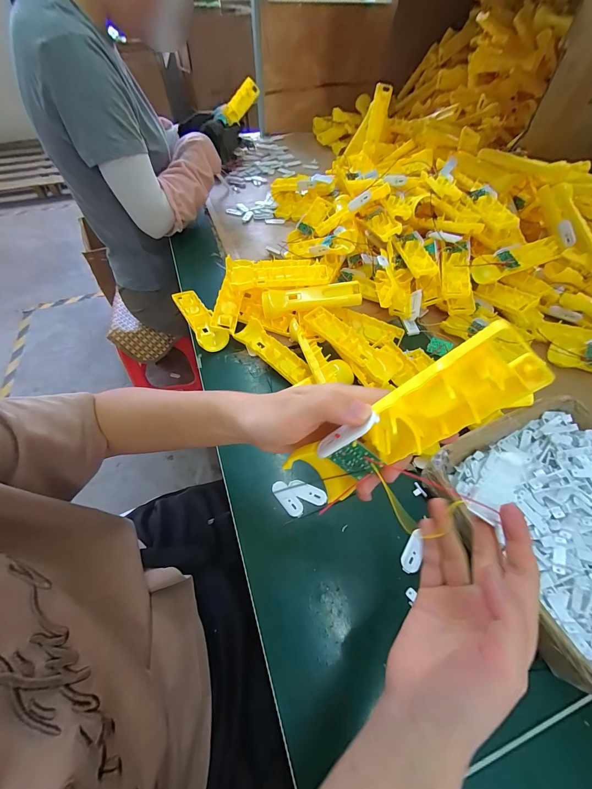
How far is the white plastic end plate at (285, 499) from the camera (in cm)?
38.2
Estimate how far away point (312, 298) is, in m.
0.501
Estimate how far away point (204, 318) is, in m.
0.544
